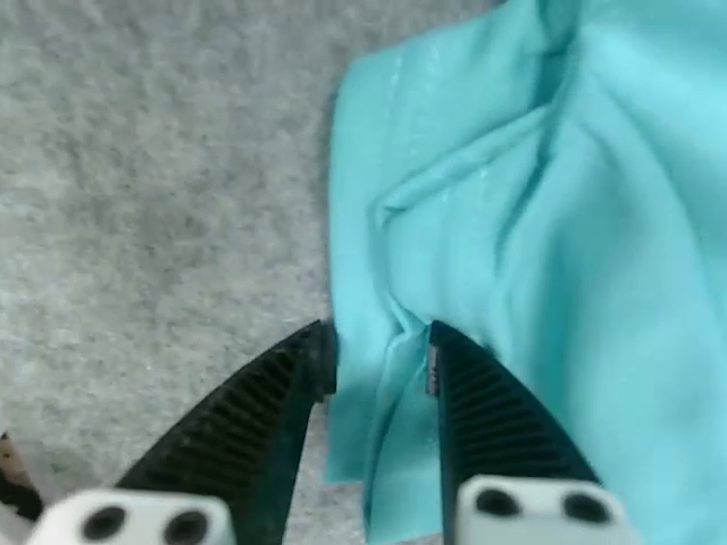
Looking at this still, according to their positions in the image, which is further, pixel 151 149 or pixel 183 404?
pixel 183 404

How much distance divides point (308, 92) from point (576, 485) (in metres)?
0.079

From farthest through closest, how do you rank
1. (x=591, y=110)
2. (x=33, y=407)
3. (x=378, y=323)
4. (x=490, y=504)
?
(x=33, y=407) > (x=378, y=323) > (x=591, y=110) > (x=490, y=504)

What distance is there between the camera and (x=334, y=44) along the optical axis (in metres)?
0.091

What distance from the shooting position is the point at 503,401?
0.098m

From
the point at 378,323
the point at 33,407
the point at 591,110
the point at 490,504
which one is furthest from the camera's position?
the point at 33,407

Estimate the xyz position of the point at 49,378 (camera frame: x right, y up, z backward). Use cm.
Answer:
(-8.0, -2.9, -13.4)

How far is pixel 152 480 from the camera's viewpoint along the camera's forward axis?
0.082m

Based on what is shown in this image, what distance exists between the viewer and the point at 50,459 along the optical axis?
0.151m

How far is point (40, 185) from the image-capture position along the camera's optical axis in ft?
0.356

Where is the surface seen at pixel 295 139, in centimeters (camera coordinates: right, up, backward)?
(-1.2, 2.4, -9.9)

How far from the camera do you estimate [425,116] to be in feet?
0.331

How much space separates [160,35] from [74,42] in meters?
0.017

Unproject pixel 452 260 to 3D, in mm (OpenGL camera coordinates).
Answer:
(21, 1, -114)

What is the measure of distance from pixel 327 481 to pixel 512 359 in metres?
0.063

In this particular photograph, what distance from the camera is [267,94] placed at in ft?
0.314

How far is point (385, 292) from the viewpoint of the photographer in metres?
0.117

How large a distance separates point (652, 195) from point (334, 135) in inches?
2.56

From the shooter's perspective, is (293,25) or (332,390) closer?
(293,25)

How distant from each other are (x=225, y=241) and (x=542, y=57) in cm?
7.3

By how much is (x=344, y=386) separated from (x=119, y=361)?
0.057 metres

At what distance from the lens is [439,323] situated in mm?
120
